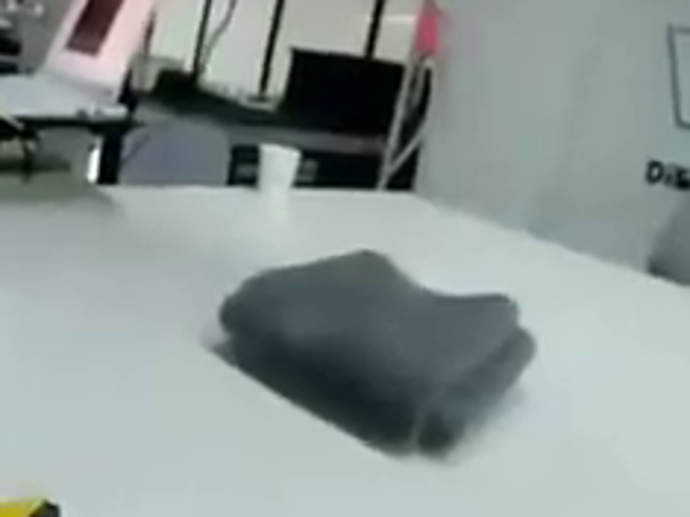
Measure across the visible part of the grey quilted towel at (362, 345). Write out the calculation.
Real span ≈ 20.8 cm
Endpoints: (227, 300), (503, 392)
Apparent span = √((503 - 227)² + (392 - 300)²) = 291 px
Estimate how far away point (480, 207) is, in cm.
320.6
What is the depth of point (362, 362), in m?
0.394
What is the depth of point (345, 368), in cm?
39.6
